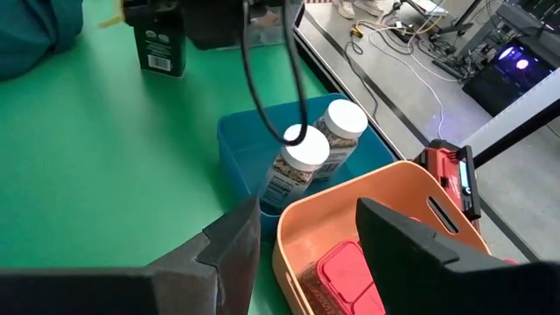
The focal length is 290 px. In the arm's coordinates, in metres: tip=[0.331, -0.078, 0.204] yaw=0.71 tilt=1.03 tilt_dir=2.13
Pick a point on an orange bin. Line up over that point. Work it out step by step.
Orange bin: pixel (318, 219)
Going straight down, the gripper lands at: (240, 307)
Offset right in the picture ~ 0.075 m
Offset up in the picture ~ 0.089 m
Picture right, in the arm's axes = (cos(yaw), sin(yaw)) = (cos(0.71), sin(0.71)) = (0.758, 0.652)
Picture up, in the arm's axes = (-sin(yaw), cos(yaw)) = (-0.652, 0.758)
Move = offset right * picture right + offset up * picture up = 0.075 * (0.758, 0.652) + 0.089 * (-0.652, 0.758) = (-0.001, 0.116) m
Target = tip + move = (0.331, -0.078) + (-0.001, 0.116) = (0.330, 0.038) m
Length of the move = sqrt((-0.001)**2 + 0.116**2) = 0.116 m
Already lined up (within 0.02 m)? 0.116 >= 0.02, so no
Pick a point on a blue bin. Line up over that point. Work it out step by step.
Blue bin: pixel (249, 149)
Going straight down, the gripper lands at: (240, 307)
Offset right in the picture ~ -0.007 m (measured in the arm's xy plane; from this camera angle, the point appears right of the landing spot)
Offset up in the picture ~ 0.183 m
Picture right, in the arm's axes = (cos(yaw), sin(yaw)) = (cos(0.71), sin(0.71)) = (0.758, 0.652)
Picture up, in the arm's axes = (-sin(yaw), cos(yaw)) = (-0.652, 0.758)
Move = offset right * picture right + offset up * picture up = -0.007 * (0.758, 0.652) + 0.183 * (-0.652, 0.758) = (-0.125, 0.134) m
Target = tip + move = (0.331, -0.078) + (-0.125, 0.134) = (0.206, 0.056) m
Length of the move = sqrt((-0.125)**2 + 0.134**2) = 0.183 m
Already lined up (within 0.02 m)? 0.183 >= 0.02, so no
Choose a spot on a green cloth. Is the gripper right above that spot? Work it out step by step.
Green cloth: pixel (41, 23)
Going straight down, the gripper lands at: (240, 307)
Offset right in the picture ~ -0.281 m
Offset up in the picture ~ 0.290 m
Picture right, in the arm's axes = (cos(yaw), sin(yaw)) = (cos(0.71), sin(0.71)) = (0.758, 0.652)
Picture up, in the arm's axes = (-sin(yaw), cos(yaw)) = (-0.652, 0.758)
Move = offset right * picture right + offset up * picture up = -0.281 * (0.758, 0.652) + 0.290 * (-0.652, 0.758) = (-0.402, 0.037) m
Target = tip + move = (0.331, -0.078) + (-0.402, 0.037) = (-0.071, -0.041) m
Length of the move = sqrt((-0.402)**2 + 0.037**2) = 0.404 m
Lined up (within 0.02 m)? 0.404 >= 0.02, so no
